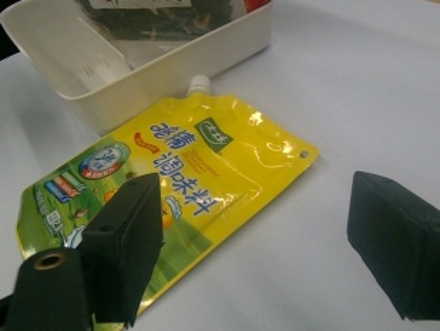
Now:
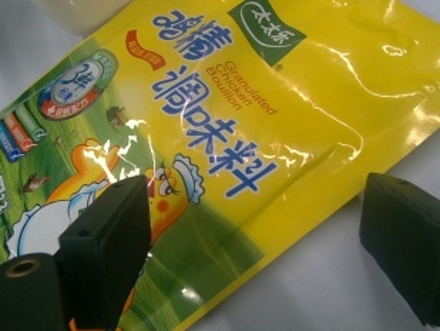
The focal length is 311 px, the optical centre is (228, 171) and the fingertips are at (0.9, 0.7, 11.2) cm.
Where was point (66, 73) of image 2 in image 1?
[96, 154]
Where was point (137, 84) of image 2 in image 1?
[143, 161]
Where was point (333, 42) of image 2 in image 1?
[248, 142]
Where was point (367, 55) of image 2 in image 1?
[263, 148]
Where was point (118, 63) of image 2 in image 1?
[130, 149]
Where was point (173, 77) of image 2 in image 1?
[164, 157]
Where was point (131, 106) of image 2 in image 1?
[140, 171]
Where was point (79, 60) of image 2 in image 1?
[103, 147]
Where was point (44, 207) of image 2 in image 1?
[88, 225]
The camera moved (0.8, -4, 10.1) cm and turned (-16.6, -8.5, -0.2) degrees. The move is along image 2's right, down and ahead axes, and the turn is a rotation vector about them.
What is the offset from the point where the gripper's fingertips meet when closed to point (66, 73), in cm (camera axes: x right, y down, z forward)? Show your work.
Match in image 1: (96, 154)
Lens distortion: small
With the camera's turn undone = (96, 154) rotated by (16.6, 8.5, 0.2) degrees = (142, 62)
Parallax in x = 142 - 66 = 76 px
Pixels from centre = 142 - 228 = -86 px
Depth = (focal length * move right - pixels from centre * move ahead) / parallax = (311 * 0.8 - (-86) * 10.1) / 76 = (248.8 - (-868.6)) / 76 = 1117.4 / 76 = 14.7 cm
Right of the camera ≈ -7.8 cm
Down from the camera ≈ -4.7 cm
Offset = (right, down, depth) - fingertips = (-7.8, -4.7, 14.7) - (0.9, 0.7, 11.2) = (-8.7, -5.4, 3.5) cm
Would the fingertips close on that exact spot? no
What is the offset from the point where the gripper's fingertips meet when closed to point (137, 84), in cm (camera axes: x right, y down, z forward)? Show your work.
Match in image 1: (143, 161)
Lens distortion: small
With the camera's turn undone = (143, 161) rotated by (16.6, 8.5, 0.2) degrees = (188, 69)
Parallax in x = 188 - 137 = 51 px
Pixels from centre = 188 - 228 = -40 px
Depth = (focal length * move right - pixels from centre * move ahead) / parallax = (311 * 0.8 - (-40) * 10.1) / 51 = (248.8 - (-404)) / 51 = 652.8 / 51 = 12.8 cm
Right of the camera = (x - centre x) * depth / focal length = (137 - 228) * 12.8 / 311 = -3.7 cm
Down from the camera = (y - centre y) * depth / focal length = (84 - 171) * 12.8 / 311 = -3.6 cm
Offset = (right, down, depth) - fingertips = (-3.7, -3.6, 12.8) - (0.9, 0.7, 11.2) = (-4.6, -4.3, 1.6) cm
Would the fingertips close on that exact spot? no
